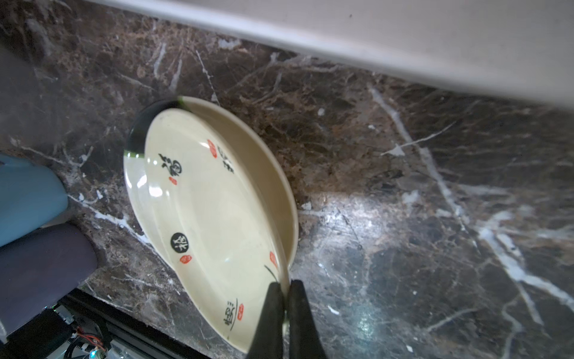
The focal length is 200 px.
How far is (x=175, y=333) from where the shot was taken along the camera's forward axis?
26.6 centimetres

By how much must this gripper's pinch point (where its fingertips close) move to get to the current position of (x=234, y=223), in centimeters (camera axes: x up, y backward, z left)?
(2.1, -4.4, 3.5)

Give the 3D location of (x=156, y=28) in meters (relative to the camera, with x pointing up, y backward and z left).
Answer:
(0.094, -0.135, 0.088)

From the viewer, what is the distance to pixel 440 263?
120 millimetres

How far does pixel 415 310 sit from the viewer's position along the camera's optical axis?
135 millimetres

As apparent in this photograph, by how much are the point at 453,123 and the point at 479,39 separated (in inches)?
1.28

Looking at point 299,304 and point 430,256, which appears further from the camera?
point 430,256

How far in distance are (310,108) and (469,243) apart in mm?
113

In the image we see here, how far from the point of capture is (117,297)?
29.3 centimetres

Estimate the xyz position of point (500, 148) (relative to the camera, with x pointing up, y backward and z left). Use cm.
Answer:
(1.3, -9.4, -10.0)

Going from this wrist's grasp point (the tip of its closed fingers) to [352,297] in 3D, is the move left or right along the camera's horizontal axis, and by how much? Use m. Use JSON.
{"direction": "right", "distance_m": 0.049}

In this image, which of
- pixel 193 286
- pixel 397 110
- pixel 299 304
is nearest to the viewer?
pixel 299 304

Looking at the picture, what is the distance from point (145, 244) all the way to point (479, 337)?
0.30m

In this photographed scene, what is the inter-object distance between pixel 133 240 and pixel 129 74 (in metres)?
0.17

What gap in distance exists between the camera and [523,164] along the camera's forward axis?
93 millimetres

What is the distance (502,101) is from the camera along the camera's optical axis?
0.09 metres

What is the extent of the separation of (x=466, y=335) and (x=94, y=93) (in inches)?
12.95

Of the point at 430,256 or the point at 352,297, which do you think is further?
the point at 352,297

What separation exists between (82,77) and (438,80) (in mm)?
262

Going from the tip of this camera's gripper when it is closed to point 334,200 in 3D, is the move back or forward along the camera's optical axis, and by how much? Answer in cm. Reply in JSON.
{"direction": "forward", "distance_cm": 3.6}

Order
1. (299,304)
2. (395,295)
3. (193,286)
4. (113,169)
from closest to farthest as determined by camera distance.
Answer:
1. (299,304)
2. (395,295)
3. (193,286)
4. (113,169)

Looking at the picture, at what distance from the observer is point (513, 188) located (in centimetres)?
9.7

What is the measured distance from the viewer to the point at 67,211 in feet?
0.85

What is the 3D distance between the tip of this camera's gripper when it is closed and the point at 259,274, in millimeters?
42

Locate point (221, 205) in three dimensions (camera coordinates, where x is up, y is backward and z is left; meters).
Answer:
(-0.018, -0.139, 0.045)

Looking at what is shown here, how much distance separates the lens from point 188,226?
0.16 metres

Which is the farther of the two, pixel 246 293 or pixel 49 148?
pixel 49 148
